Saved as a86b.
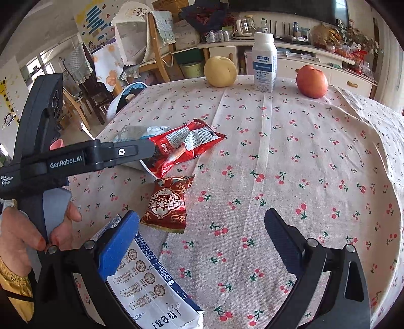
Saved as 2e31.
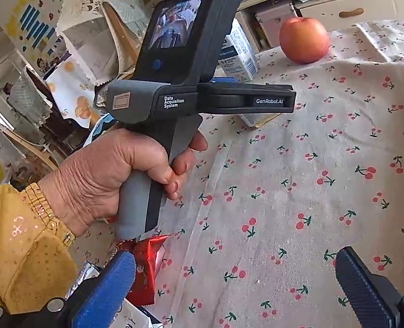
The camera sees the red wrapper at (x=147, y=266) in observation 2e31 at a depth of 19.9 cm.
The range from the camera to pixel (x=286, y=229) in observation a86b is 7.7 cm.
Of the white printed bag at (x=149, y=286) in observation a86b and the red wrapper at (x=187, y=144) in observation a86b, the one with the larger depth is the red wrapper.
